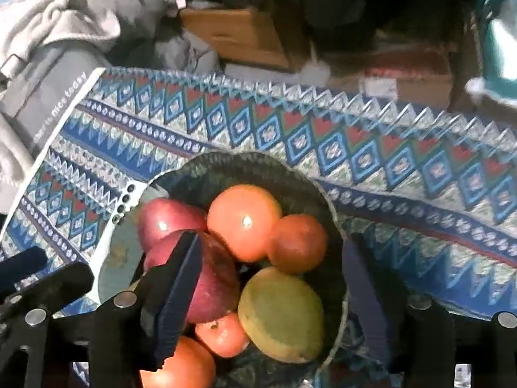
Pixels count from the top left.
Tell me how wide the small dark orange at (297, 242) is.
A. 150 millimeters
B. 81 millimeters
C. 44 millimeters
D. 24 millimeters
C

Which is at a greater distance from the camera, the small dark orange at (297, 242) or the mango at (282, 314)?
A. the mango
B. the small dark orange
B

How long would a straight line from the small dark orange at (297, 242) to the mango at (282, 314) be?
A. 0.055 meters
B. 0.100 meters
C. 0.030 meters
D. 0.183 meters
A

